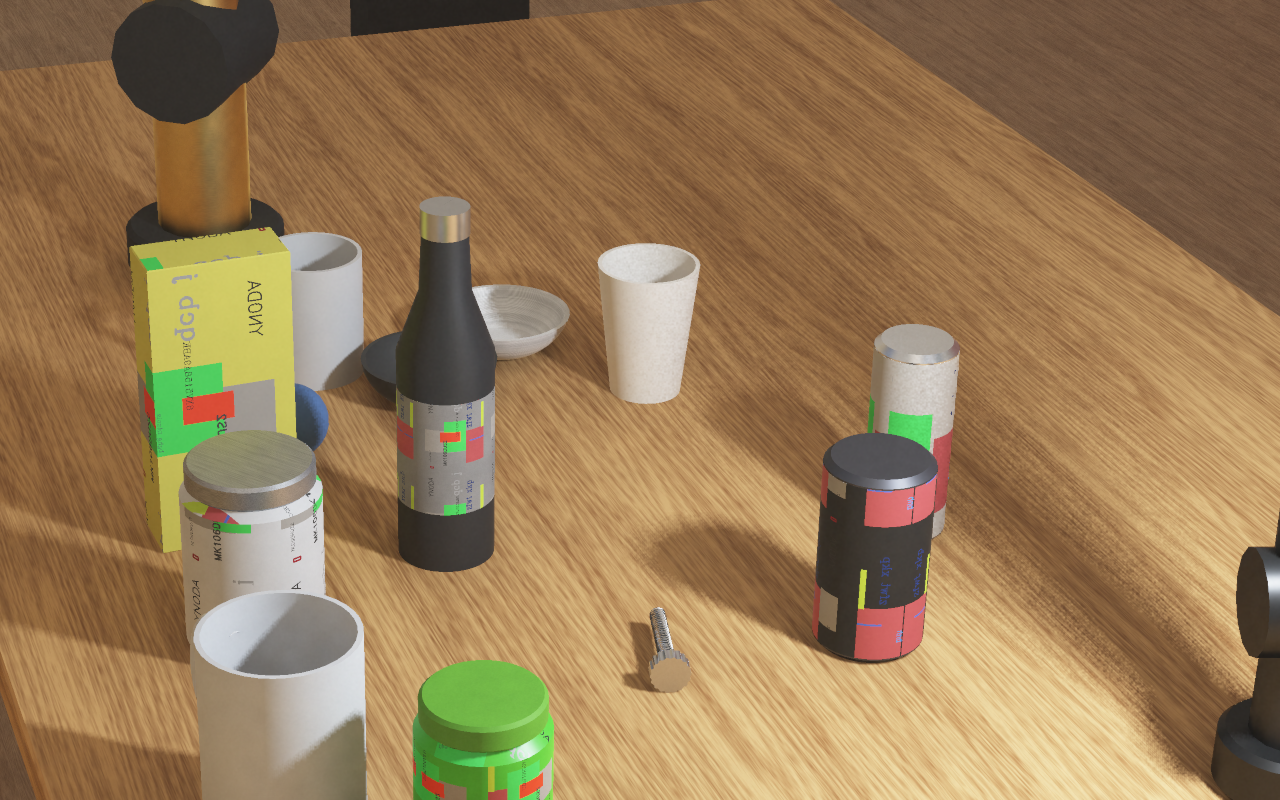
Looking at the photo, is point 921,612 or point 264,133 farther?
point 264,133

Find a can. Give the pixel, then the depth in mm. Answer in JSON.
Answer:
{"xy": [874, 547], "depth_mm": 1522}

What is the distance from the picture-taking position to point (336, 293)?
183.2cm

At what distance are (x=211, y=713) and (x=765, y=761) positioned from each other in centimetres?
31.3

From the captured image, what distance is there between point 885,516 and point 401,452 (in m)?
0.31

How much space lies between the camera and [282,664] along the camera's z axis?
1413 millimetres

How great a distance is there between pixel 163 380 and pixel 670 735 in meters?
0.38

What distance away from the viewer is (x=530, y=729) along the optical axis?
4.283 ft

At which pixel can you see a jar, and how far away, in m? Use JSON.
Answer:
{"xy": [249, 519], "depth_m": 1.487}

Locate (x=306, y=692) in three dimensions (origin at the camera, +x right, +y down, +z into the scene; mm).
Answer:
(-166, 146, 1328)

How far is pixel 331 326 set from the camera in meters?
1.84

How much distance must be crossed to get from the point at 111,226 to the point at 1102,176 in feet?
9.35

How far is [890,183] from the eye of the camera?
2237mm

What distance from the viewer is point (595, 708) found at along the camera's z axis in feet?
4.95

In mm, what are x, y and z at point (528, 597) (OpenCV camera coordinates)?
(-68, 120, 1617)

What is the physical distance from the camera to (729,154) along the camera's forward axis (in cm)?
228.6

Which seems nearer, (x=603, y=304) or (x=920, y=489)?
(x=920, y=489)

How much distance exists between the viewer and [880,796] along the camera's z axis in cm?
144.1

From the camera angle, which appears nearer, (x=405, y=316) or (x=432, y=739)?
(x=432, y=739)
